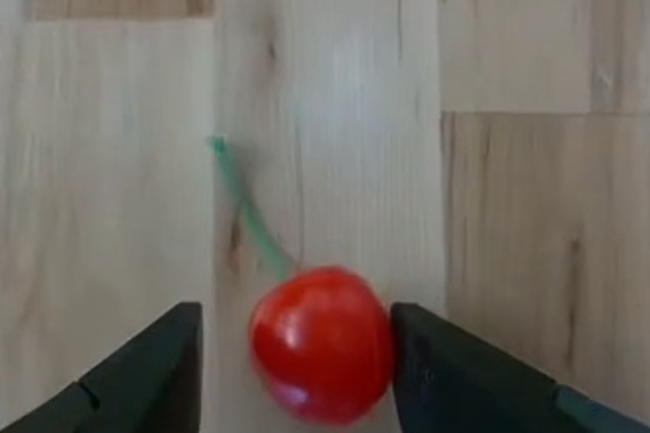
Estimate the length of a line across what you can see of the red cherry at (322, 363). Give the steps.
Physical size ≈ 2.6 cm
Edge pixels: (322, 268), (322, 422)
Apparent size = 422 - 268 = 154 px
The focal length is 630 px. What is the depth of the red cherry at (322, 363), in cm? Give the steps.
Distance from the camera = focal length · physical size / apparent size = 630 · 2.6 / 154 = 10.6 cm
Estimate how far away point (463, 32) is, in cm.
12.3
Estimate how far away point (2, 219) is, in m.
0.12
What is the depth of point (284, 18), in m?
0.12
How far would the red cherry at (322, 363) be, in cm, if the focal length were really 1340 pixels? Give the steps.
Distance from the camera = focal length · physical size / apparent size = 1340 · 2.6 / 154 = 22.6 cm
